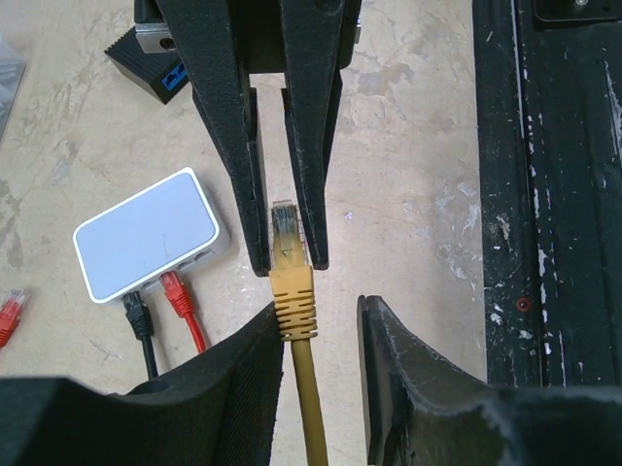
[request] Give me the direct distance from pixel <481, 78> to pixel <202, 94>.
a. 13.9 cm
b. 62.1 cm
c. 29.4 cm
[reply] c
[request] pixel <610, 346> further from lens than pixel <248, 75>
a. No
b. Yes
[reply] b
[request] What's the camera depth reading for pixel <234, 60>?
a. 4.9 cm
b. 7.3 cm
c. 10.8 cm
[reply] c
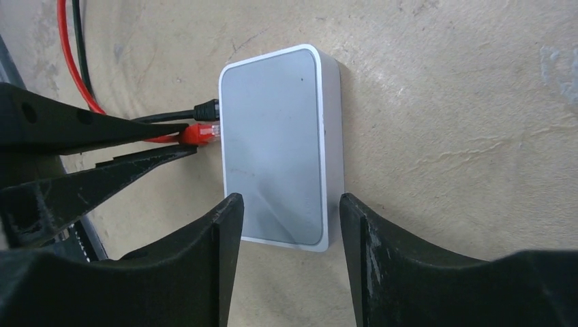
[request] Give me the direct distance from pixel <409, 77> to pixel <28, 137>.
a. 9.1 cm
b. 15.7 cm
[reply] b
[request] pixel <28, 137> further from lens than pixel <419, 65>
a. No
b. Yes
[reply] a
[request] What's the camera depth reading for pixel <174, 187>?
a. 24.3 cm
b. 11.1 cm
[reply] a
